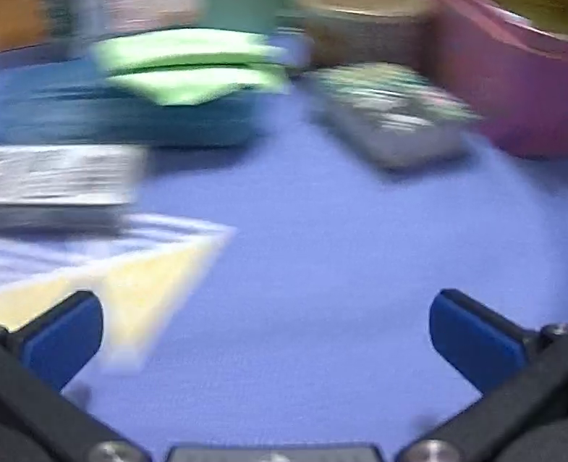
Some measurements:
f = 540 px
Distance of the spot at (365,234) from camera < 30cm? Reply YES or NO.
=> YES.
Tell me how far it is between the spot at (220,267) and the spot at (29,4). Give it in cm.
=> 34.8cm.
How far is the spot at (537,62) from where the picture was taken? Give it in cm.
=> 23.5cm.
